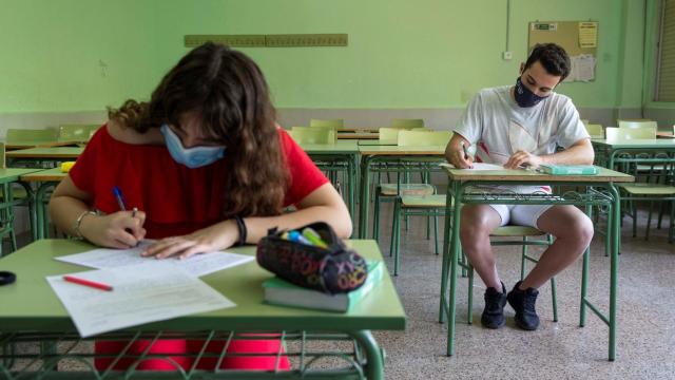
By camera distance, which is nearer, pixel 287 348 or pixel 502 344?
pixel 287 348

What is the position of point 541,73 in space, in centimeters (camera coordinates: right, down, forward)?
(83, -47, 238)

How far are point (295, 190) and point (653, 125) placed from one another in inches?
196

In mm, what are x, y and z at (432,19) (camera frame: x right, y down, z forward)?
(1085, -1937, 6660)

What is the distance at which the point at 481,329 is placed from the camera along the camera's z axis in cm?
253

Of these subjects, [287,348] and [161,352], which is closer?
[161,352]

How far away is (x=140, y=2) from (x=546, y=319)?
18.4 feet

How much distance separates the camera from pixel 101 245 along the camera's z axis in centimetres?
116

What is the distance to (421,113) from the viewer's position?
22.2ft

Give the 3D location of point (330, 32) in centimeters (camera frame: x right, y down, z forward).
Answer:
(-8, -181, 672)

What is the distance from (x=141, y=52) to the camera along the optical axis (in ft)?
21.5

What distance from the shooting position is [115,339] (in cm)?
89

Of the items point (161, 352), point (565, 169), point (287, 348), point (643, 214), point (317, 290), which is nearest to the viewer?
point (317, 290)

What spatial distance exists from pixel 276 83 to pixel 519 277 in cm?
428

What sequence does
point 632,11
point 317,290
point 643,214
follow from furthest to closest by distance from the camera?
1. point 632,11
2. point 643,214
3. point 317,290

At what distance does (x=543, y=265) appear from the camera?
8.11 ft

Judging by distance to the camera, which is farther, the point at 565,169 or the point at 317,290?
the point at 565,169

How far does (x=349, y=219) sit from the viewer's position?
4.19 feet

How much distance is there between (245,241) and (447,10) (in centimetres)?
605

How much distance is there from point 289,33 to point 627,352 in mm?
5346

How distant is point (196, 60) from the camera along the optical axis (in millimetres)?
1079

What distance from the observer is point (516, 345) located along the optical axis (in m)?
2.36

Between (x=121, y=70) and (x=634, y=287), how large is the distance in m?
5.18
